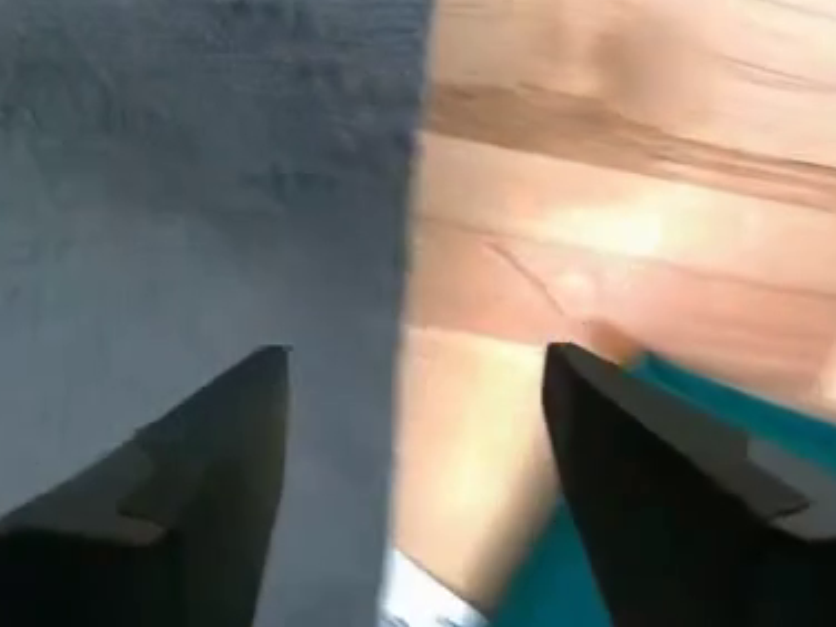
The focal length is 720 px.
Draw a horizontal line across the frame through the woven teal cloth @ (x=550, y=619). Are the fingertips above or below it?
In the frame, the fingertips are above the woven teal cloth @ (x=550, y=619).
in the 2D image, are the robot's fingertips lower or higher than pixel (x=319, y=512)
In the 2D image, the robot's fingertips appear higher than pixel (x=319, y=512).
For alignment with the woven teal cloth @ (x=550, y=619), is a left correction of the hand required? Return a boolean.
false
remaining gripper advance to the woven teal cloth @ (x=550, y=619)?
Still 5 centimetres.
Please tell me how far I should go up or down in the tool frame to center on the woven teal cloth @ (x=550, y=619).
You'd move 10 centimetres down.
